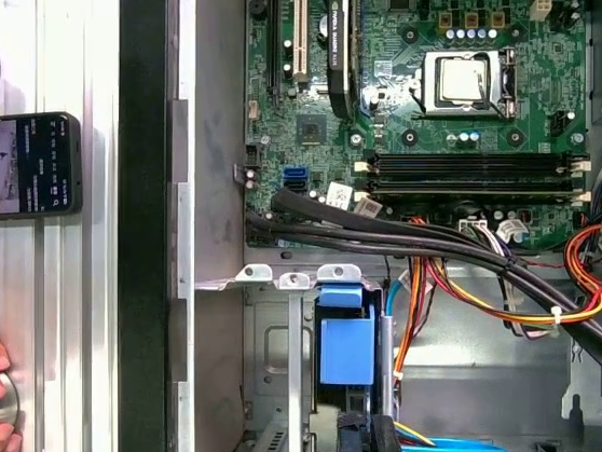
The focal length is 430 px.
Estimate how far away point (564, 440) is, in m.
0.32
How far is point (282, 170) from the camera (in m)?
0.31
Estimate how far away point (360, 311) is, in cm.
17.1
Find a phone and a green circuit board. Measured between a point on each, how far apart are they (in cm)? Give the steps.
Phone: at (36, 145), depth ≈ 32.5 cm
Green circuit board: at (549, 56), depth ≈ 30.1 cm
Offset across the image ≈ 38.7 cm
Depth offset = 32.5 - 30.1 = 2.4 cm
Total distance = sqrt(offset across the image^2 + depth offset^2) = sqrt(38.7^2 + 2.4^2) = 38.8 cm
